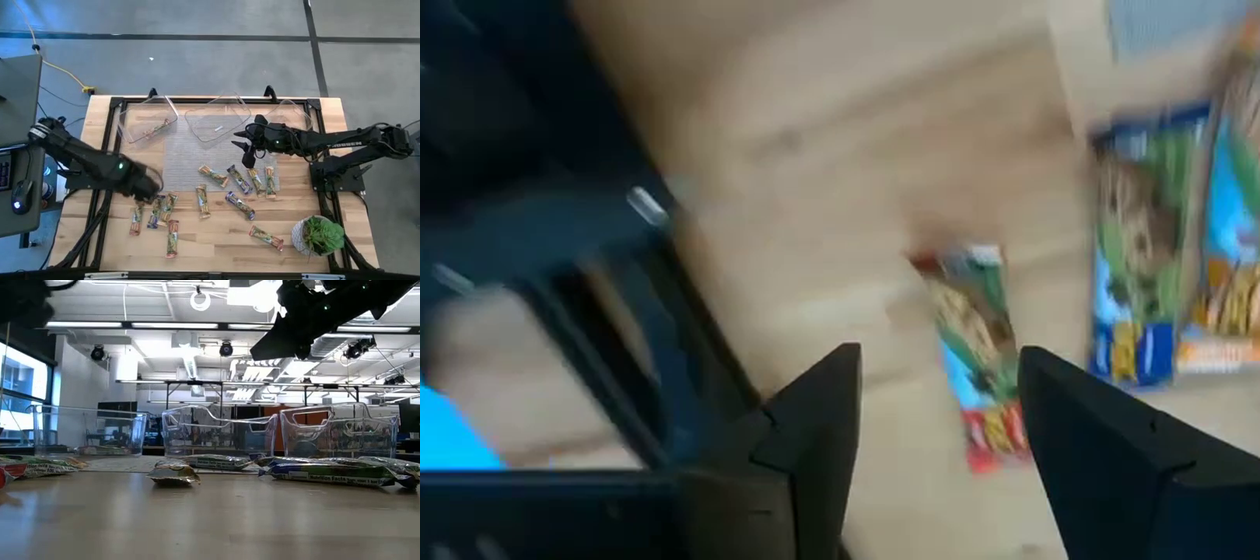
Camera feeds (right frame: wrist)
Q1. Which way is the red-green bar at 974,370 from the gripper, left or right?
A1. Right.

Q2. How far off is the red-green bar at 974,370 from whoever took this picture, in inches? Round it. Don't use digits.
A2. Nine inches.

